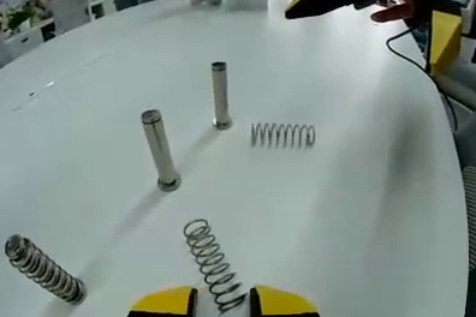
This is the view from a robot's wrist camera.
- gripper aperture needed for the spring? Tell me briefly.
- 1.7 cm wide.
